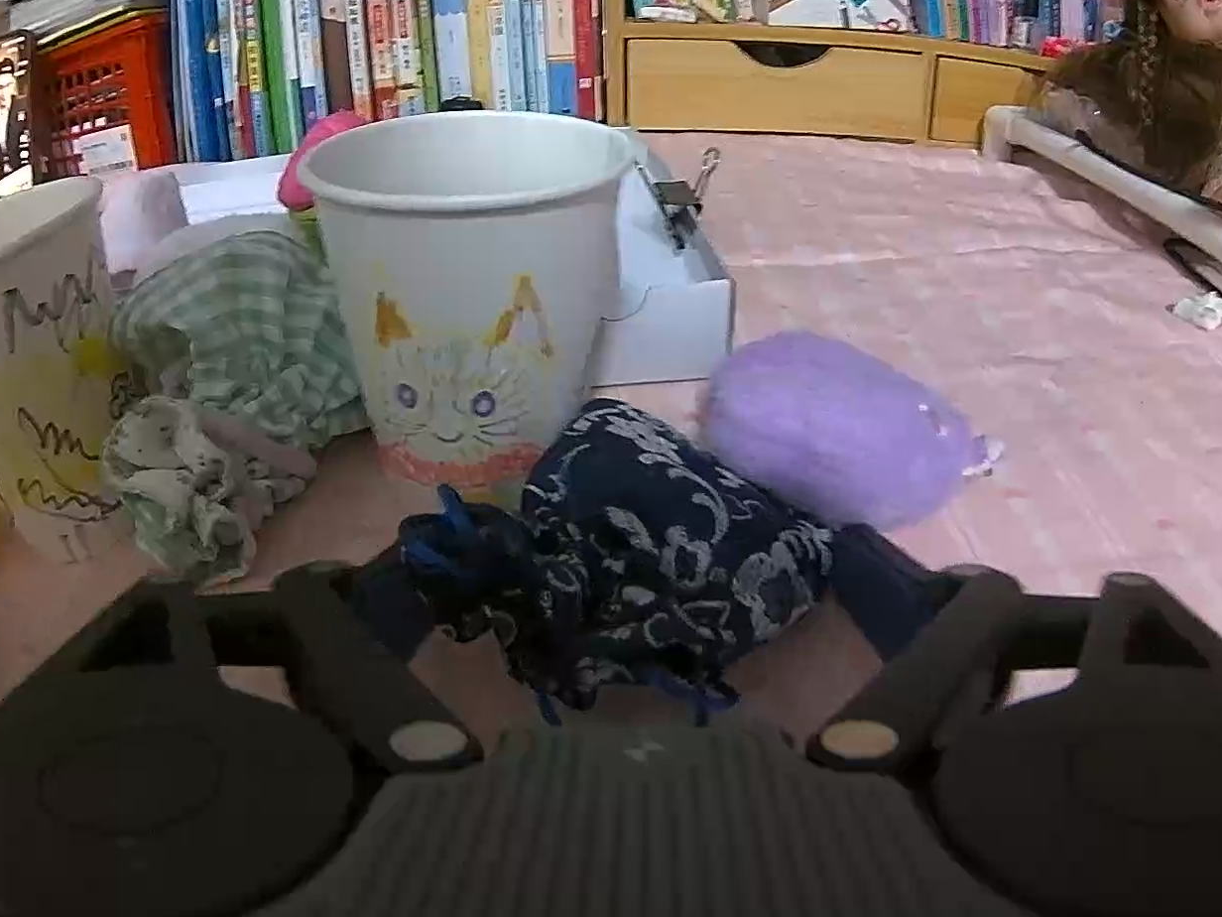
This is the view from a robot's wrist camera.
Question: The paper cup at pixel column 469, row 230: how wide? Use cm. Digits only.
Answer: 5.8

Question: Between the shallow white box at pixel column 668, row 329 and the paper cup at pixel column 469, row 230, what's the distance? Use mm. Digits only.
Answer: 103

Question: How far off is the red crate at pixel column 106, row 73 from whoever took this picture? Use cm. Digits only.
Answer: 45.2

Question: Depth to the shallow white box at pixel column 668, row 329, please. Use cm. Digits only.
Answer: 22.6

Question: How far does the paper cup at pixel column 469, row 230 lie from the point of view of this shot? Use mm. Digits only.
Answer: 132

